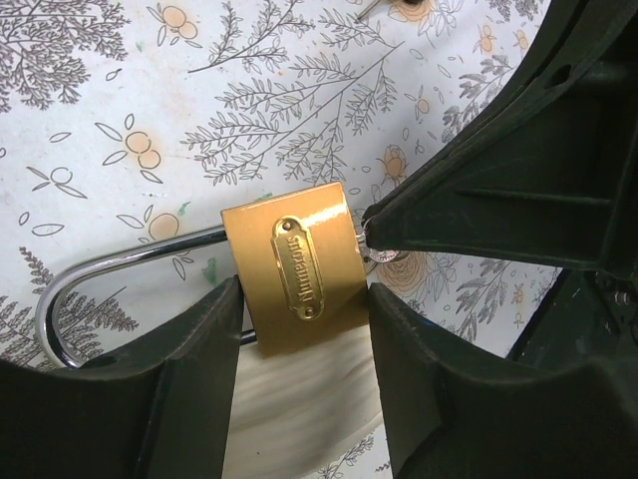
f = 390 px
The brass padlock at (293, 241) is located 2.2cm from the end effector's fingertips.
